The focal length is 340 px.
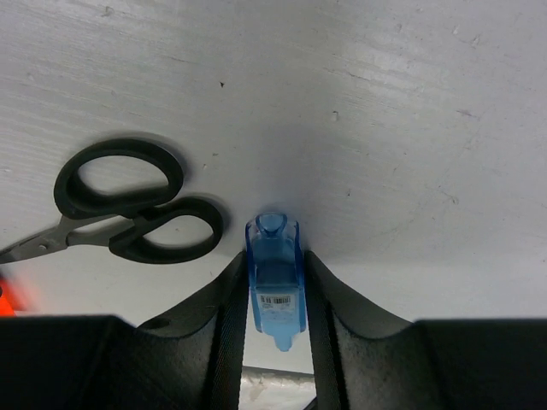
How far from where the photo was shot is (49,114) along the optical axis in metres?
0.101

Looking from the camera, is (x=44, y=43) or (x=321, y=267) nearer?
(x=44, y=43)

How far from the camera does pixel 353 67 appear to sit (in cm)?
9.1

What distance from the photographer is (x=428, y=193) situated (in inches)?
4.83

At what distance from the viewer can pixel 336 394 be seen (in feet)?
0.208

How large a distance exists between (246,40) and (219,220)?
6.4cm

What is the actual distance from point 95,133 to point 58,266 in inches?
3.28

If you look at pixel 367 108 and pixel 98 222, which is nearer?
pixel 367 108

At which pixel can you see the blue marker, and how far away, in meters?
[275,275], 0.129 meters

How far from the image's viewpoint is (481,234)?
0.138 m

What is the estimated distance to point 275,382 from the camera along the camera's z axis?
0.245 m

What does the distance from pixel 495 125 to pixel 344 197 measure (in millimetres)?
52

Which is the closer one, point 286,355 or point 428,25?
point 428,25

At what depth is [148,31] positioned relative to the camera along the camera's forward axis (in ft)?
0.279

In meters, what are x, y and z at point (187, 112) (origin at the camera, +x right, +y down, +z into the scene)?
(-0.028, -0.029, 0.101)

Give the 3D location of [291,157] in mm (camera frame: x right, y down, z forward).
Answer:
(4, -18, 112)

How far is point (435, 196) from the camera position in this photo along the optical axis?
0.406 feet

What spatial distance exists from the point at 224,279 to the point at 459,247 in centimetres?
10.2
